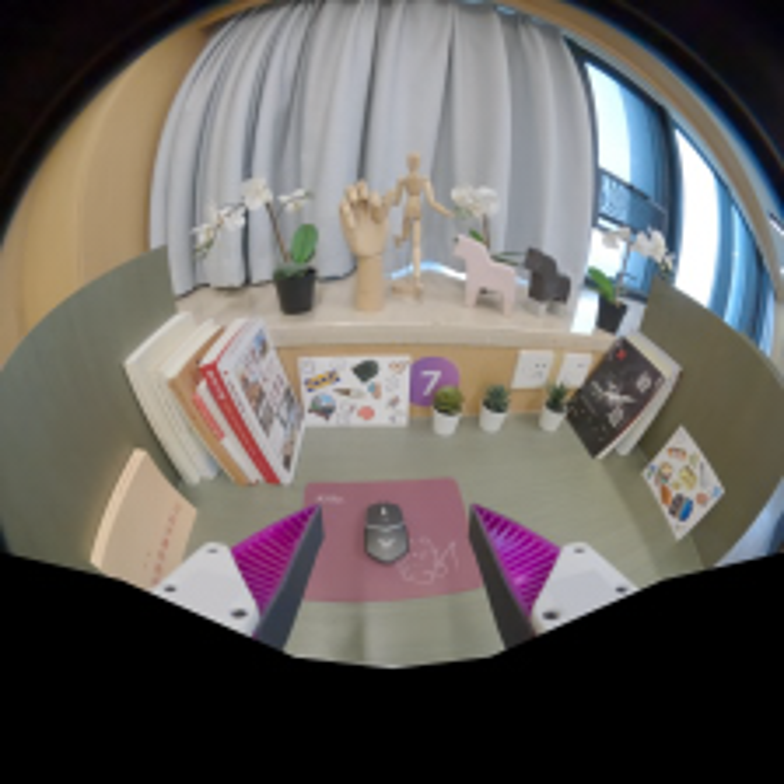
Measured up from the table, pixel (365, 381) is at 9.9 cm.
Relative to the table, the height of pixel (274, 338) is 19.3 cm.
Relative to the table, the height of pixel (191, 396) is 19.4 cm.
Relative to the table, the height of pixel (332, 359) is 14.4 cm.
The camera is 43.0 cm above the table.
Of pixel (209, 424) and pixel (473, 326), pixel (473, 326) is higher.
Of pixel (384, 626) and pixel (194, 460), pixel (194, 460) is higher.
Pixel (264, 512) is 0.0 cm above the table.
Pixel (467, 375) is 10.6 cm above the table.
